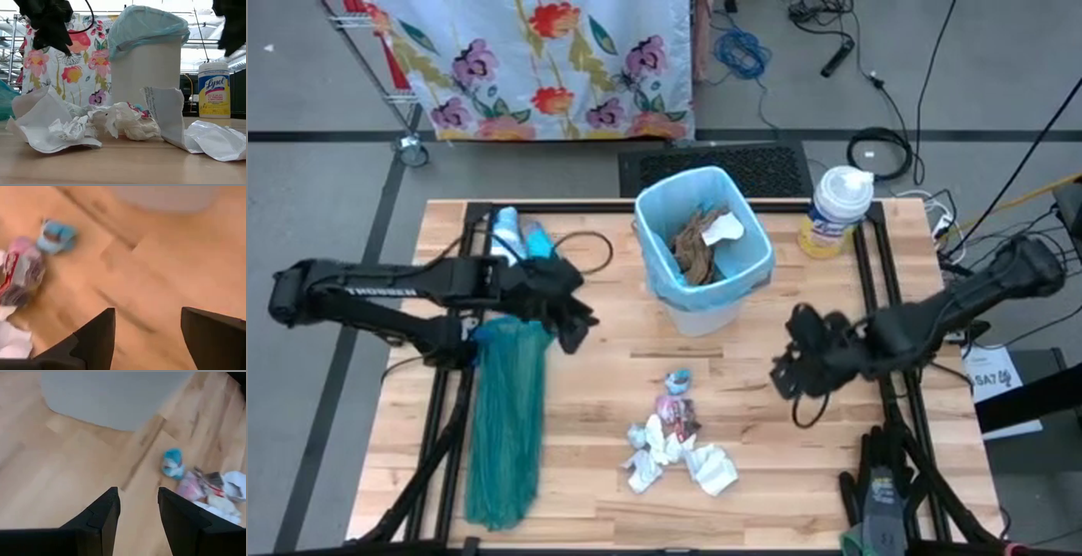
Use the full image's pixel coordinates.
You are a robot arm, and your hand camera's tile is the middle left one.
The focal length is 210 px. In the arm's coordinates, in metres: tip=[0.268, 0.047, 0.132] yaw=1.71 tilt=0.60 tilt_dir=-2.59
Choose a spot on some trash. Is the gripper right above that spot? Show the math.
Trash: pixel (57, 237)
Spot straight below the gripper: (170, 317)
Error right in the image ≈ -0.142 m
Error up in the image ≈ 0.106 m
Image right, in the arm's axes = (cos(yaw), sin(yaw)) = (cos(1.71), sin(1.71)) = (-0.139, 0.990)
Image up, in the arm's axes = (-sin(yaw), cos(yaw)) = (-0.990, -0.139)
Move = error right × image right + error up × image up = -0.142 × (-0.139, 0.990) + 0.106 × (-0.990, -0.139) = (-0.085, -0.155) m
New position = tip + move = (0.268, 0.047) + (-0.085, -0.155) = (0.183, -0.108) m
Distance to move = √((-0.085)² + (-0.155)²) = 0.177 m
Lined up (within 0.02 m)? 0.177 ≥ 0.02, so no
